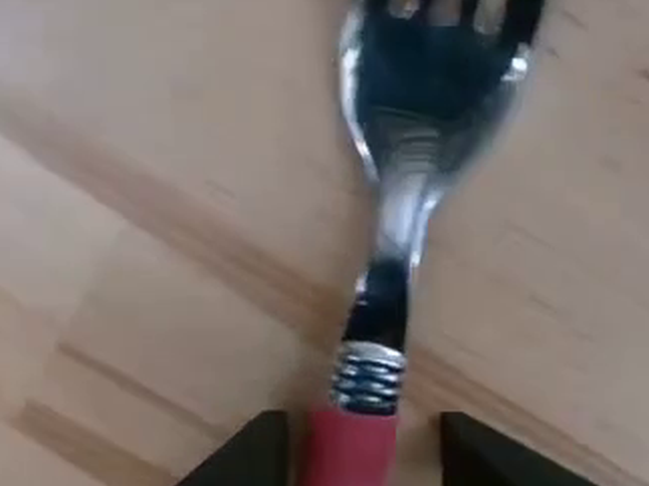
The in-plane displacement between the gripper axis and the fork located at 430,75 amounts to 0.6 cm right and 5.6 cm up.
